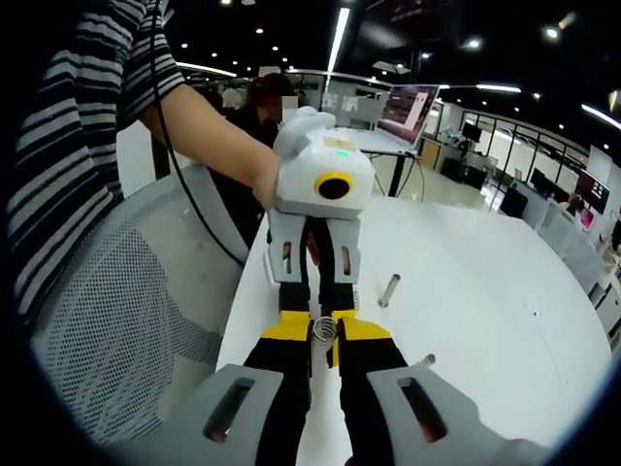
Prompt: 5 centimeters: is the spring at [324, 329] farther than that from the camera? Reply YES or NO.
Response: YES

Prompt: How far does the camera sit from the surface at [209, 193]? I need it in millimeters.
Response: Roughly 275 millimeters

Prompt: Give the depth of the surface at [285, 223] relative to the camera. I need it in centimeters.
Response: Roughly 16.9 centimeters

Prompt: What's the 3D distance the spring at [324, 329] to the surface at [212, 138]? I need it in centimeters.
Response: Roughly 23.0 centimeters

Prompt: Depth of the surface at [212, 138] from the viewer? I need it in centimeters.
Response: Roughly 20.2 centimeters

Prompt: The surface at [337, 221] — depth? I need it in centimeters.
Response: Roughly 18.3 centimeters

